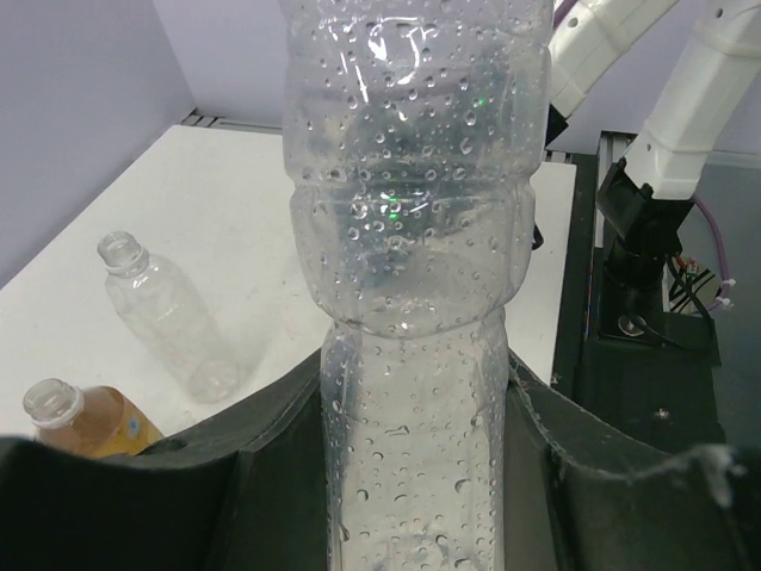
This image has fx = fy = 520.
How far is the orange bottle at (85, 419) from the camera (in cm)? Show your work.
True size ≈ 9.2 cm
Edges: (26, 411), (158, 430)
Size in pixels = √((158 - 26)² + (430 - 411)²) = 133 px
Depth = focal length · true size / size in pixels = 520 · 9.2 / 133 = 36.0 cm
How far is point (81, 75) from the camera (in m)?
0.727
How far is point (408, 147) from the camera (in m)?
0.083
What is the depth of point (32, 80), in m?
0.660
